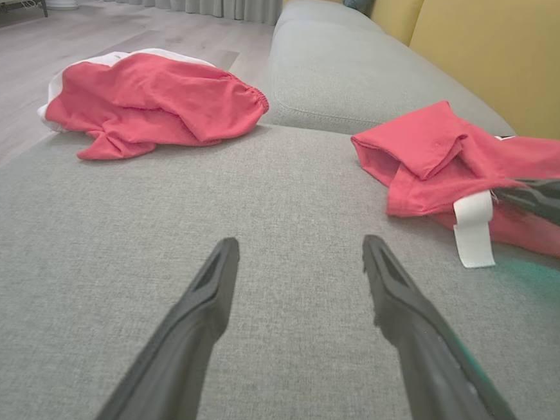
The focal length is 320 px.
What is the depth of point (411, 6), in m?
1.448
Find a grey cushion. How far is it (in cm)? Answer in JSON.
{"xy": [37, 283], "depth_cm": 18.4}
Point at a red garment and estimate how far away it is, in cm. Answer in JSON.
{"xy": [152, 101], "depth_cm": 30.5}
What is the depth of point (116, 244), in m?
0.213
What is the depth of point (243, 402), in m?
0.152
